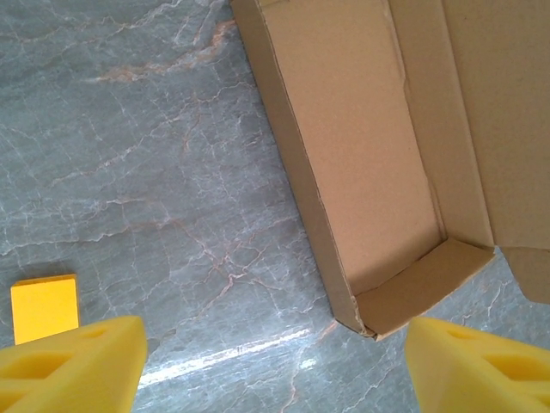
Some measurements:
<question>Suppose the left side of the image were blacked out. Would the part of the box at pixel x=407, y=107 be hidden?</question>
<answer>No</answer>
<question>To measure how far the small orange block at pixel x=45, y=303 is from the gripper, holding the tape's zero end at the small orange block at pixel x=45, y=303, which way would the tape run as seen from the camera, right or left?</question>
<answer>Right</answer>
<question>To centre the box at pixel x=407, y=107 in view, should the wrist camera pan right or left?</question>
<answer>Right</answer>
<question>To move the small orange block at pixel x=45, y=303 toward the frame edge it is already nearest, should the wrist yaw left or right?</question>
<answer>Right</answer>
